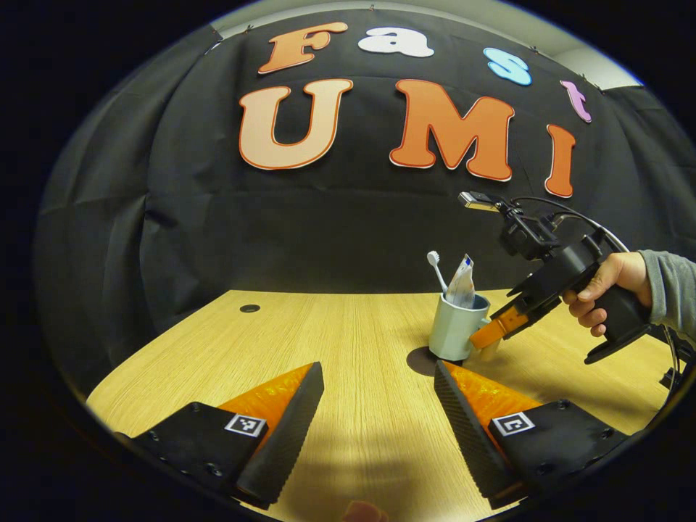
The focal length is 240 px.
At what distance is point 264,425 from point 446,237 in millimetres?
637

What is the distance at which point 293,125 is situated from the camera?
485mm

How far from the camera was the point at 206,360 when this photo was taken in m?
0.31

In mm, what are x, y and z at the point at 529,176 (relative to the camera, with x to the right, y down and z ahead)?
(546, -309, 509)

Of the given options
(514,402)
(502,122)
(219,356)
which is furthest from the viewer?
(502,122)

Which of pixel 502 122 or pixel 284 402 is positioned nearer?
pixel 284 402

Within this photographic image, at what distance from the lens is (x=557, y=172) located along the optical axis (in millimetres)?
487

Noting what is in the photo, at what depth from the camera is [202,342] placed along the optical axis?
0.36 meters

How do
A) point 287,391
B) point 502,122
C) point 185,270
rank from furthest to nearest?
point 185,270 → point 502,122 → point 287,391

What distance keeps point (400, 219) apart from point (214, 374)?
1.861ft

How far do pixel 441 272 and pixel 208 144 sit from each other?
0.83 metres

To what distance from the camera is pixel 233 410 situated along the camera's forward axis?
0.08m

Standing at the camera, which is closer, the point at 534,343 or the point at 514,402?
the point at 514,402

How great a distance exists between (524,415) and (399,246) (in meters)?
0.58

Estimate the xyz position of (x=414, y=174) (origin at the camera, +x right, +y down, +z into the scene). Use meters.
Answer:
(0.163, -0.254, 0.540)

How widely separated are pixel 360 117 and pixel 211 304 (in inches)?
26.61

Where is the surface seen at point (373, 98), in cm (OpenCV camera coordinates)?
(4.7, -47.4, 45.8)

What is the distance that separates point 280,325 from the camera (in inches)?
18.62

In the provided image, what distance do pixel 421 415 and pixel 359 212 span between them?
1.687 ft

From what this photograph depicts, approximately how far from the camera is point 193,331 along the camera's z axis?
399 mm

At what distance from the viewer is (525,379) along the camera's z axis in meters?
0.24

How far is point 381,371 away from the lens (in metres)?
0.31

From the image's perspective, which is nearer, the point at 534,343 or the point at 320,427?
the point at 320,427
